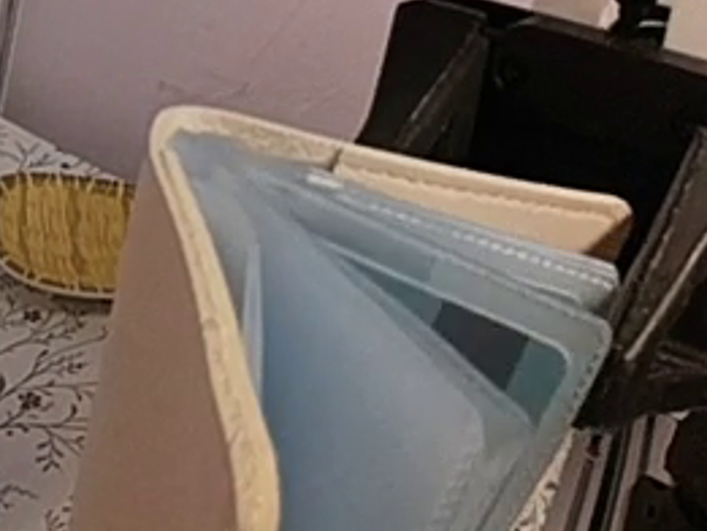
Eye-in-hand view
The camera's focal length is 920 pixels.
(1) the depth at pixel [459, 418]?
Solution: 11.2 cm or so.
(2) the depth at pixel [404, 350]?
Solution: 11.4 cm or so.
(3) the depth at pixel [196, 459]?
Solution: 9.4 cm or so.
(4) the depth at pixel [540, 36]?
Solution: 18.9 cm or so.
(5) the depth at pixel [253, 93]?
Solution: 83.0 cm or so.
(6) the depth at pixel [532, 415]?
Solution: 12.3 cm or so.
